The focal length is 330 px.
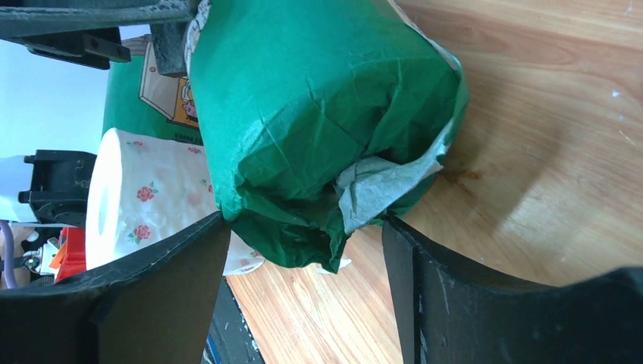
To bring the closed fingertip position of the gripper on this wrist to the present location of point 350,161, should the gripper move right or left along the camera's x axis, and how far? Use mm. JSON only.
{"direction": "right", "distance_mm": 18}

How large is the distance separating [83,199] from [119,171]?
21.7 centimetres

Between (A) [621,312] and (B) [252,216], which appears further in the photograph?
(B) [252,216]

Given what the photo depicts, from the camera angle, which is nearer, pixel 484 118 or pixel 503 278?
pixel 503 278

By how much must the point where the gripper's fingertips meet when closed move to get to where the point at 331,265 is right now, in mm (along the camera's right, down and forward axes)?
(12, 21, 1)

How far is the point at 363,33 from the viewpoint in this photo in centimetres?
10.9

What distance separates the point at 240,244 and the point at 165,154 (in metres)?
0.083

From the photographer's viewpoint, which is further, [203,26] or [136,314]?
[203,26]

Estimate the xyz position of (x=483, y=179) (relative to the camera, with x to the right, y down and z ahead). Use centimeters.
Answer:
(7.5, 0.0, 14.8)

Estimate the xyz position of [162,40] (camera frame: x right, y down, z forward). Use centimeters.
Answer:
(-10.5, -9.4, 21.7)

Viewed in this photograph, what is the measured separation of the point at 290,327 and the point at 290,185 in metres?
0.162

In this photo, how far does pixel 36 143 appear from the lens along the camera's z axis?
60.7cm

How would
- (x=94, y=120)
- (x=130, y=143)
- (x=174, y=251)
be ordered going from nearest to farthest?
1. (x=174, y=251)
2. (x=130, y=143)
3. (x=94, y=120)

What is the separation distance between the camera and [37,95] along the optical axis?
57.3 centimetres

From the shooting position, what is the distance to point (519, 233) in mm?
134

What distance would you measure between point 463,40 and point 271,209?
0.128 meters

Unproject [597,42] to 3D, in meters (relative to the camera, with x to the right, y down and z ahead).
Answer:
(0.106, -0.052, 0.122)

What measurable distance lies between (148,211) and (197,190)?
3.4 centimetres

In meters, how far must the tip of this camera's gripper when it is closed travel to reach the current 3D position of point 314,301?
0.098

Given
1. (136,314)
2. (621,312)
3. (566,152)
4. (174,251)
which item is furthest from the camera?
(566,152)

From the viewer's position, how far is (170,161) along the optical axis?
0.722 feet

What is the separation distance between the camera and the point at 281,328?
245 mm

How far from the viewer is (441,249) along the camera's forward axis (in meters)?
0.098

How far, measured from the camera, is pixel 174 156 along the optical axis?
225 mm

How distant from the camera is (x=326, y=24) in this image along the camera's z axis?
0.363ft

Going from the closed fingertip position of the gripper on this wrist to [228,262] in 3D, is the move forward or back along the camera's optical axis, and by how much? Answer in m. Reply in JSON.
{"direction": "forward", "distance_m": 0.083}

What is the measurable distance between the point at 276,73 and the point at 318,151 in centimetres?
3.0
